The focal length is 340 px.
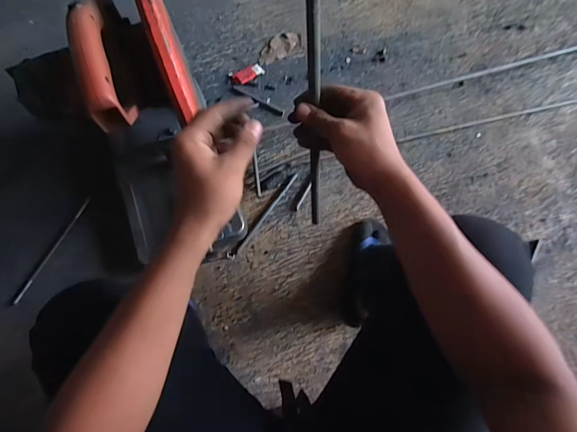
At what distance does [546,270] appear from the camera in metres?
0.877

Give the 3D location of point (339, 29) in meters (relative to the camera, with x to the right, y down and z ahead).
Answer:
(0.146, -0.550, 1.004)

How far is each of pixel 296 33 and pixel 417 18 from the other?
36.2 cm

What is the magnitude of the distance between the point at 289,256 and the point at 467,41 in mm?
820

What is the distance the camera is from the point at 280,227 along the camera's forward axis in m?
0.852

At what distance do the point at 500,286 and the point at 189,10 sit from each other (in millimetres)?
1055

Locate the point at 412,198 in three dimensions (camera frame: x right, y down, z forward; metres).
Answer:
(0.115, -0.016, 0.323)

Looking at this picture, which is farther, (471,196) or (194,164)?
(471,196)

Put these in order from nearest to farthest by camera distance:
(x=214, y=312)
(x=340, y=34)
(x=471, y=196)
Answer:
(x=214, y=312)
(x=471, y=196)
(x=340, y=34)

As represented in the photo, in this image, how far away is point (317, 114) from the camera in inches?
13.41

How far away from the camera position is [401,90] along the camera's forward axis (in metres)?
0.972

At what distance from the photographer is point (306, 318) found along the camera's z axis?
2.653 ft

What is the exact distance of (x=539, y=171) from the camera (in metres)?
0.929

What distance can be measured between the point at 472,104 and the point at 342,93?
2.599ft

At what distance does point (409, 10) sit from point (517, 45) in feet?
1.064

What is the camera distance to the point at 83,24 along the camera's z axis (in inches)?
14.86

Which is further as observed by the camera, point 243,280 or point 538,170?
point 538,170

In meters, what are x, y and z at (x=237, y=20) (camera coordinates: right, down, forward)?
(-0.153, -0.577, 0.984)

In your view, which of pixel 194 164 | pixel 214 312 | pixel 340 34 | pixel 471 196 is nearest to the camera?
pixel 194 164

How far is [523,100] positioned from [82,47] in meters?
1.072

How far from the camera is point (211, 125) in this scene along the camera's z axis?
0.968 feet

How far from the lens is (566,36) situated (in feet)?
3.414
